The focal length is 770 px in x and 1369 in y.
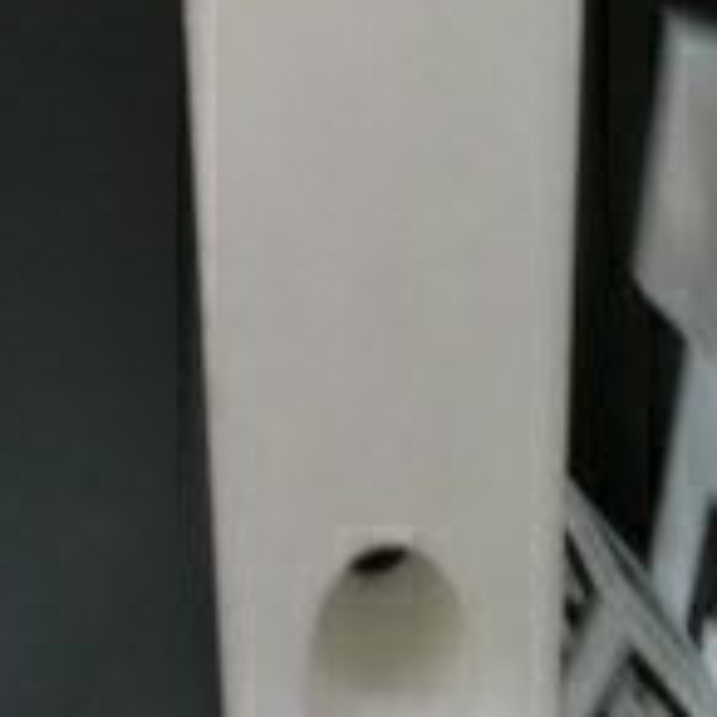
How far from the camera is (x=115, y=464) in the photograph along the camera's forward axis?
16.7 cm

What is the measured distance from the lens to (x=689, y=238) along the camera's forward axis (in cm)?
17.2

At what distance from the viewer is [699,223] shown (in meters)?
0.171

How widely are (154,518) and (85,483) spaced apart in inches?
0.60

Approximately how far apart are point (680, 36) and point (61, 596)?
5.87 inches

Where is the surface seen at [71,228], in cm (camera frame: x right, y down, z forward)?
(-5.9, -1.5, 15.8)

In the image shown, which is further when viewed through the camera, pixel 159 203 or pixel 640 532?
pixel 640 532

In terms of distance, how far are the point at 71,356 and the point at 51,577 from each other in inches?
1.16

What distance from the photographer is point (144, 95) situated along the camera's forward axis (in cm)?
15.5

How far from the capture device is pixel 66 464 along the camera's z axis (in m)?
0.166

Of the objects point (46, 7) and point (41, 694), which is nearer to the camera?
point (46, 7)

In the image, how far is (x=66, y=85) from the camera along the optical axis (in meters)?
0.154

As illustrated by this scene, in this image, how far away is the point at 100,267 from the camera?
160 millimetres

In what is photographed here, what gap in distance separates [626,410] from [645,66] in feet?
0.140

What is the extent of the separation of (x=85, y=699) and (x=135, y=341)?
0.050m

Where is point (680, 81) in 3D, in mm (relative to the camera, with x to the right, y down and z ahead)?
(67, -33, 166)

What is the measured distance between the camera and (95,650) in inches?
6.85

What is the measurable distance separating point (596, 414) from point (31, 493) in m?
0.125

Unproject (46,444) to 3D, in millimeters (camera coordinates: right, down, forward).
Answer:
(-67, 10, 165)

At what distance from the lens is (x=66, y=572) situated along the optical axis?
0.170 m
